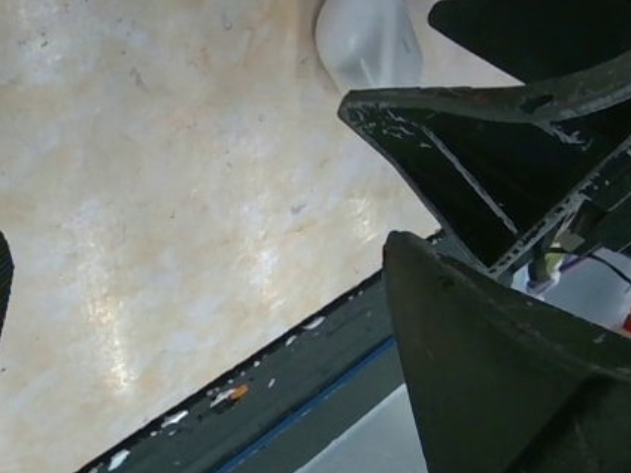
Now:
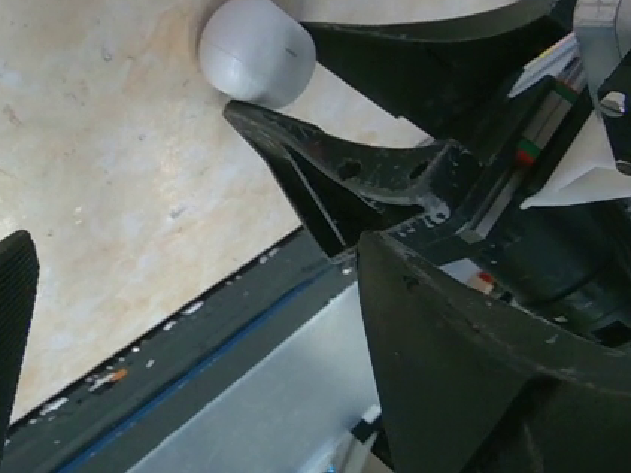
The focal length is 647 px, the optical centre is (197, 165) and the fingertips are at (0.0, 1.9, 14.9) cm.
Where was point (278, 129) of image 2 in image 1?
[420, 98]
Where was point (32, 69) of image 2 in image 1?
[157, 31]
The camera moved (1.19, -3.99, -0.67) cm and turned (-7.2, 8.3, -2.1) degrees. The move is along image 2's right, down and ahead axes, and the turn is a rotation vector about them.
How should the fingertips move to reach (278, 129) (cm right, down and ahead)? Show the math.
In image 1: (420, 98)
Lens distortion: small
Without the rotation = (420, 98) rotated by (7.2, -8.3, 2.1) degrees = (326, 25)
Disparity in y = 25 − 129 = -104 px
Pixels from centre = 25 − 165 = -140 px
Depth = (focal length × move down − pixels from centre × move ahead) / disparity = (647 × (-3.99) − (-140) × (-0.67)) / (-104) = (-2581.53 − 93.8) / (-104) = -2675.33 / (-104) = 25.7 cm
Right of the camera = (x − centre x) × depth / focal length = (278 − 197) × 25.7 / 647 = 3.2 cm
Down from the camera = (y − centre y) × depth / focal length = (129 − 165) × 25.7 / 647 = -1.4 cm
Offset = (right, down, depth) − fingertips = (3.2, -1.4, 25.7) − (0.0, 1.9, 14.9) = (3.2, -3.3, 10.8) cm
Between the fingers? no
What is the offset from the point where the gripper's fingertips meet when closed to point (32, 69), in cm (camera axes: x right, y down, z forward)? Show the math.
In image 1: (157, 31)
Lens distortion: small
Without the rotation = (157, 31) rotated by (7.2, -8.3, 2.1) degrees = (65, -63)
Disparity in y = -63 − 69 = -132 px
Pixels from centre = -63 − 165 = -228 px
Depth = (focal length × move down − pixels from centre × move ahead) / disparity = (647 × (-3.99) − (-228) × (-0.67)) / (-132) = (-2581.53 − 152.76) / (-132) = -2734.29 / (-132) = 20.7 cm
Right of the camera = (x − centre x) × depth / focal length = (32 − 197) × 20.7 / 647 = -5.3 cm
Down from the camera = (y − centre y) × depth / focal length = (69 − 165) × 20.7 / 647 = -3.1 cm
Offset = (right, down, depth) − fingertips = (-5.3, -3.1, 20.7) − (0.0, 1.9, 14.9) = (-5.3, -5.0, 5.8) cm
Between the fingers? no
